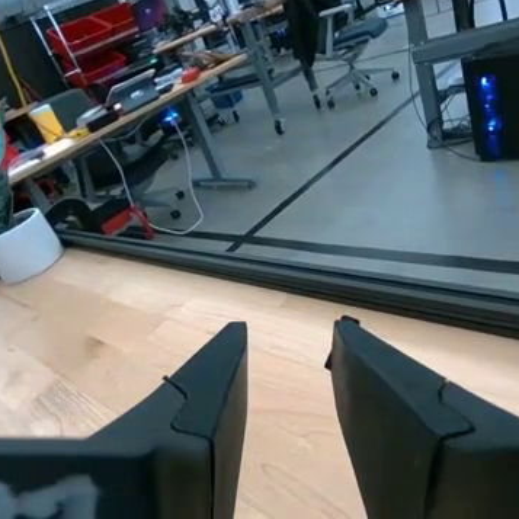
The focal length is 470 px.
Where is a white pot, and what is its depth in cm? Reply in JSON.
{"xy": [22, 252], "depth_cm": 65.3}
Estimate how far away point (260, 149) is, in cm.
374.1
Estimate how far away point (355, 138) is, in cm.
315.5
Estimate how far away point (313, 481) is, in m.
0.248
